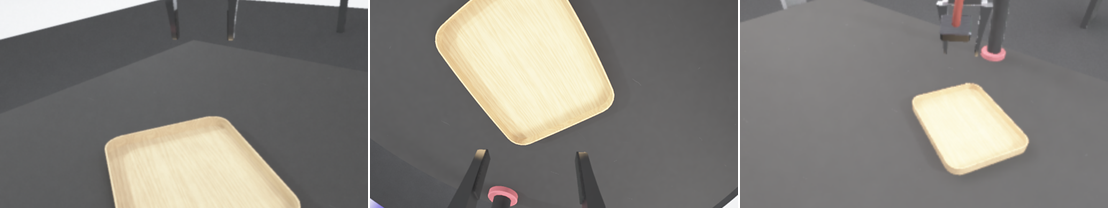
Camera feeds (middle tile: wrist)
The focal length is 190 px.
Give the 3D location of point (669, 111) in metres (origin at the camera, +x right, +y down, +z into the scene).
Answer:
(0.258, 0.014, 0.369)

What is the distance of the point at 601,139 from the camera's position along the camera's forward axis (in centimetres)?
40.5

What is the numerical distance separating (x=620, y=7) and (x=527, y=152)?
355 mm

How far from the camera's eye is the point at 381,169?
65.82 inches

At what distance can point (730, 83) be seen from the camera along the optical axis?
0.327 m

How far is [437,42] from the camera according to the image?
27.4 centimetres

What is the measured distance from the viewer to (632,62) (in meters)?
0.318

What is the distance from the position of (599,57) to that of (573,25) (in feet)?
0.235

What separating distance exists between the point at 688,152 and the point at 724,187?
51.6 cm

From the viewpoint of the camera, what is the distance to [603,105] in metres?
0.351

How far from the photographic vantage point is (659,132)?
1.302ft

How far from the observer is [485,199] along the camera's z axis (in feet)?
1.775

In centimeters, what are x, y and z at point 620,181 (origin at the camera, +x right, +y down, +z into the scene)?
(19.1, 21.6, 48.4)

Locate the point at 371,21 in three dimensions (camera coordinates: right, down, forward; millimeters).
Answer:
(-399, -190, 252)

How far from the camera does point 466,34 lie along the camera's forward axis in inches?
11.32

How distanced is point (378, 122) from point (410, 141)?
5.24 inches

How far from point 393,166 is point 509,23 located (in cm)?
243.2

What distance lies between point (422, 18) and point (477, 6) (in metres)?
0.118
